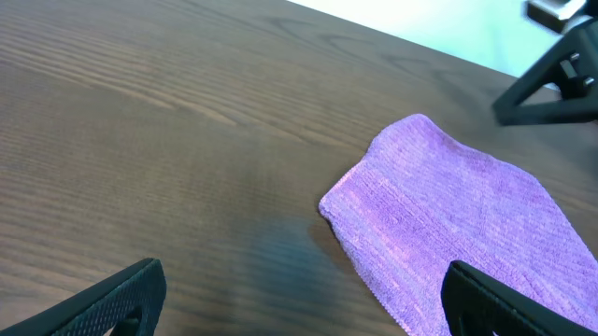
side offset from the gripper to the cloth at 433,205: 0.136 m right
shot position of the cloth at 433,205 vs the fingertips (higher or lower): higher
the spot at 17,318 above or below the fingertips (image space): below
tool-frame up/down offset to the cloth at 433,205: 0.098 m down
